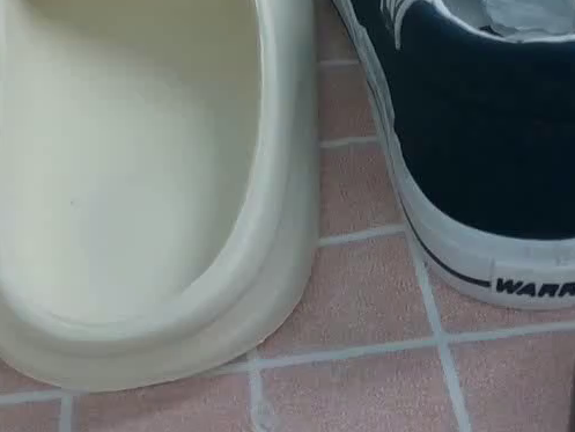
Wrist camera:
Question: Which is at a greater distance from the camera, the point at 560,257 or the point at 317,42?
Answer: The point at 317,42

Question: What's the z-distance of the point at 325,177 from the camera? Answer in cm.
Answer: 32.4 cm

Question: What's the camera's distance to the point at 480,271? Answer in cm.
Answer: 27.9 cm

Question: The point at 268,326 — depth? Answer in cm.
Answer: 27.7 cm

